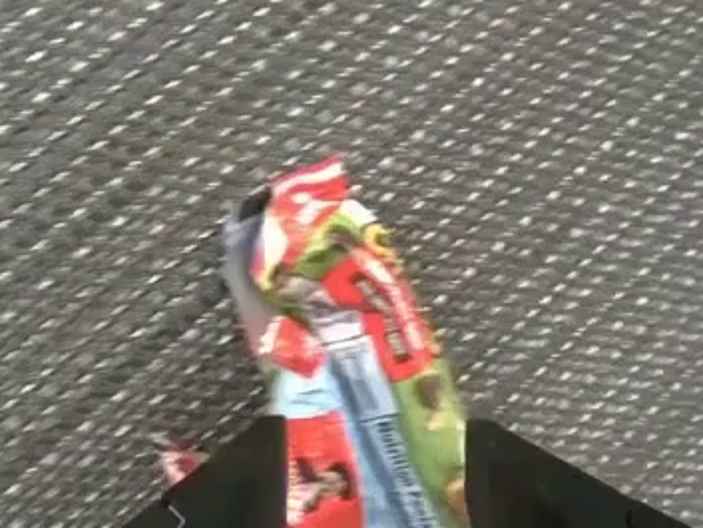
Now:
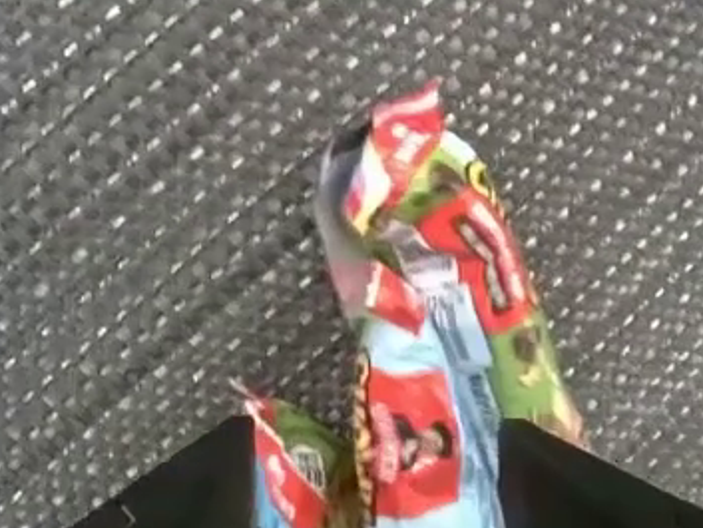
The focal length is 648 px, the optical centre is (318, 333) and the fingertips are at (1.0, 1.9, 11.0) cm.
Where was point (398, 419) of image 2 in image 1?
[300, 463]
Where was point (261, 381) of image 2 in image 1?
[185, 435]
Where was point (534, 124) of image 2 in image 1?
[435, 192]
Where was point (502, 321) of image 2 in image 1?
[404, 370]
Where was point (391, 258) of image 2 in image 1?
[299, 314]
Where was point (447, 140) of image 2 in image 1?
[347, 205]
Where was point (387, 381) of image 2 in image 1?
[289, 426]
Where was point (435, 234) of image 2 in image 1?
[336, 289]
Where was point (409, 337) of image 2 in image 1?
[304, 383]
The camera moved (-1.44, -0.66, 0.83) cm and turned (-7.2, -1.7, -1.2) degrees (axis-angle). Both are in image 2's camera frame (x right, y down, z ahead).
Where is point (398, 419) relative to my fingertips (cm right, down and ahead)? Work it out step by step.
In image 1: (300, 463)
Lens distortion: small
With the camera's turn undone = (300, 463) rotated by (7.2, 1.7, 1.2) degrees = (318, 380)
Parallax in x = 318 - 398 = -80 px
Pixels from centre = 318 - 318 = 0 px
Depth = (focal length * move right - pixels from centre * move ahead) / parallax = (648 * (-1.44) - 0 * 0.83) / (-80) = (-933.12 - 0) / (-80) = -933.12 / (-80) = 11.7 cm
Right of the camera = (x - centre x) * depth / focal length = (398 - 318) * 11.7 / 648 = 1.4 cm
Down from the camera = (y - centre y) * depth / focal length = (419 - 333) * 11.7 / 648 = 1.6 cm
Offset = (right, down, depth) - fingertips = (1.4, 1.6, 11.7) - (1.0, 1.9, 11.0) = (0.4, -0.3, 0.7) cm
Between the fingers? maybe
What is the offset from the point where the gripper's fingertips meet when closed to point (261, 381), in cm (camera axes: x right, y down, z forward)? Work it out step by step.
In image 1: (185, 435)
Lens distortion: small
With the camera's turn undone = (185, 435) rotated by (7.2, 1.7, 1.2) degrees = (205, 350)
Parallax in x = 205 - 261 = -56 px
Pixels from centre = 205 - 318 = -113 px
Depth = (focal length * move right - pixels from centre * move ahead) / parallax = (648 * (-1.44) - (-113) * 0.83) / (-56) = (-933.12 - (-93.79)) / (-56) = -839.33 / (-56) = 15.0 cm
Right of the camera = (x - centre x) * depth / focal length = (261 - 318) * 15.0 / 648 = -1.3 cm
Down from the camera = (y - centre y) * depth / focal length = (381 - 333) * 15.0 / 648 = 1.1 cm
Offset = (right, down, depth) - fingertips = (-1.3, 1.1, 15.0) - (1.0, 1.9, 11.0) = (-2.3, -0.8, 4.0) cm
Between the fingers? no
